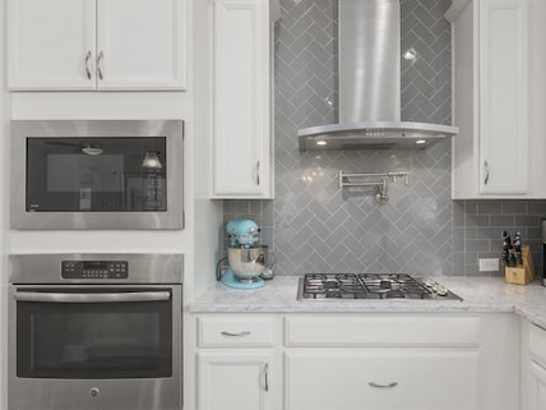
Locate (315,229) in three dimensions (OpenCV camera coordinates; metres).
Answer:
(0.26, 0.15, 2.61)

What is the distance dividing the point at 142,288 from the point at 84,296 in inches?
9.4

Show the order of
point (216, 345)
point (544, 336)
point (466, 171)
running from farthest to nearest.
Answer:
point (466, 171) > point (216, 345) > point (544, 336)

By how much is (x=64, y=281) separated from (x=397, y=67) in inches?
74.6

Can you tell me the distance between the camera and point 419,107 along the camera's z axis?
254 centimetres

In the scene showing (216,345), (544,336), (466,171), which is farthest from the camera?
(466,171)

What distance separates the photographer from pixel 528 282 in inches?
89.2

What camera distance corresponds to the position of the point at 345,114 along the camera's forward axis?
7.54ft

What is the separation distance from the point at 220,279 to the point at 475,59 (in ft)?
5.89

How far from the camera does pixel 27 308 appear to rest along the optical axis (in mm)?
2027

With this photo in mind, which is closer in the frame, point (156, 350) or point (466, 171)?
point (156, 350)

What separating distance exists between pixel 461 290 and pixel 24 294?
2011 millimetres

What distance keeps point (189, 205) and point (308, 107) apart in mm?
1021

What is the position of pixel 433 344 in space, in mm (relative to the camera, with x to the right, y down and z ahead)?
(701, 608, 1839)

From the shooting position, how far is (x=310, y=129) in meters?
2.12

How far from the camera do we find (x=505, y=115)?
2162 mm

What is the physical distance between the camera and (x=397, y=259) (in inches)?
101

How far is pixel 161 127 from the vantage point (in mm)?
1997

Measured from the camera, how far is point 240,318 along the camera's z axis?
195cm

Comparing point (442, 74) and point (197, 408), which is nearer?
point (197, 408)

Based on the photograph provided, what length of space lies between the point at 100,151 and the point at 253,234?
82 centimetres

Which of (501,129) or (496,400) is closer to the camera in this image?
(496,400)

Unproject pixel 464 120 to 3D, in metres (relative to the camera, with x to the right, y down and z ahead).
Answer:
(1.06, -0.47, 2.34)
